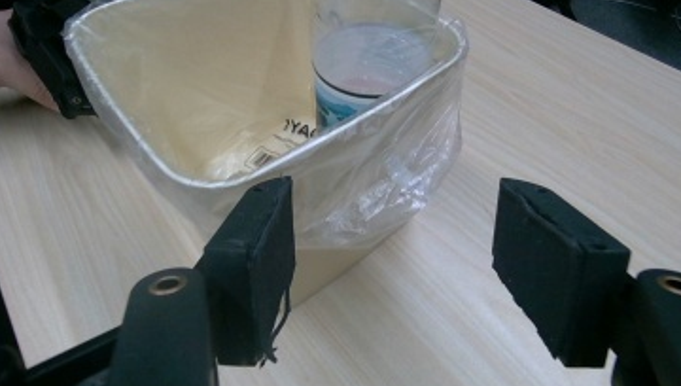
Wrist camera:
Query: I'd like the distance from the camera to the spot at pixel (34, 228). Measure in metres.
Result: ~0.305 meters
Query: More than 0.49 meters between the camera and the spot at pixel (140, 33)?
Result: No
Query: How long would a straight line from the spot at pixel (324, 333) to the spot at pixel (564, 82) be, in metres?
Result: ~0.338 meters
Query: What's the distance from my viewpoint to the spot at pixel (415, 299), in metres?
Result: ~0.267 meters
